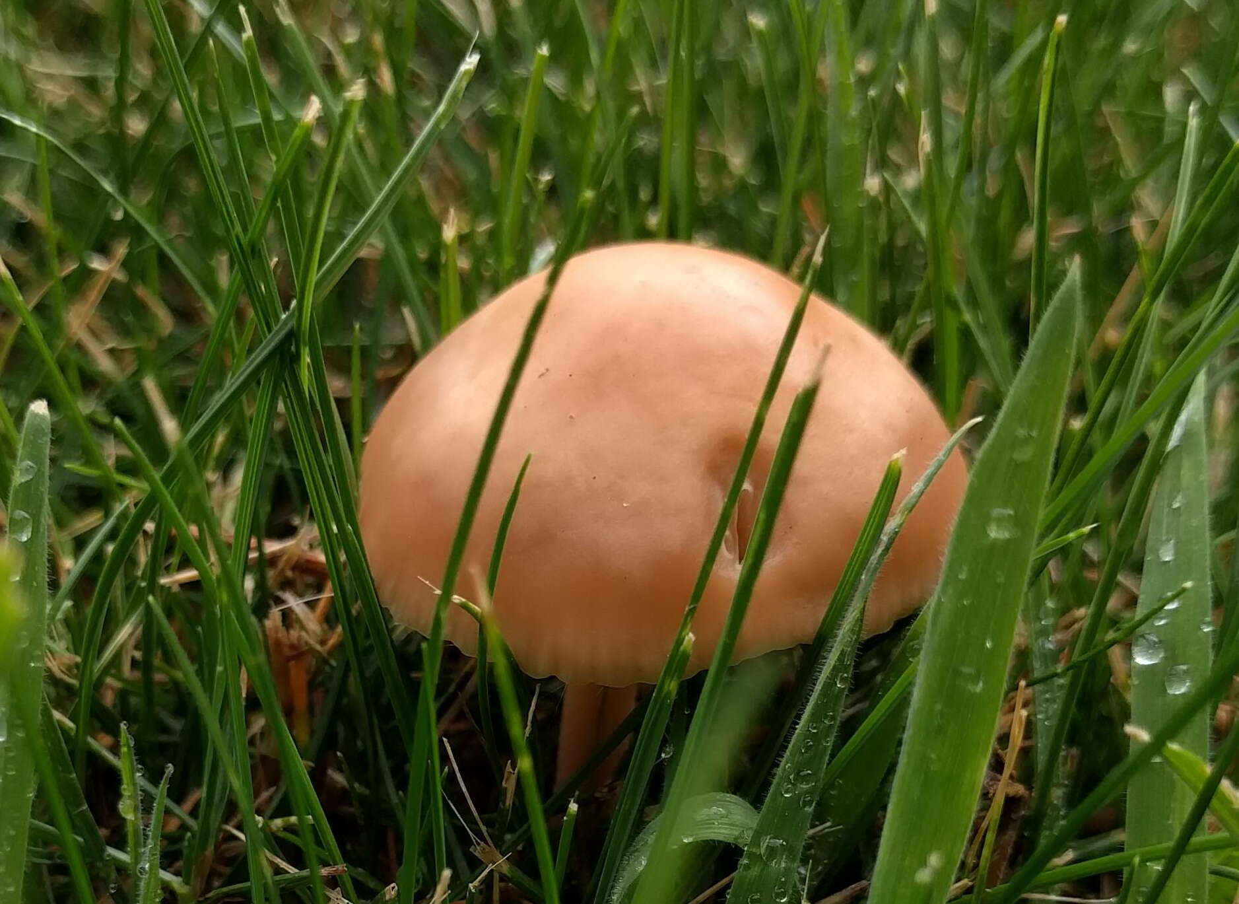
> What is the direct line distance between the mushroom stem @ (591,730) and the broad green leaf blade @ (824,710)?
0.030 meters
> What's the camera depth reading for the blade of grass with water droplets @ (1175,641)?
0.090 meters
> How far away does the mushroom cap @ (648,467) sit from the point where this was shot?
0.088 meters
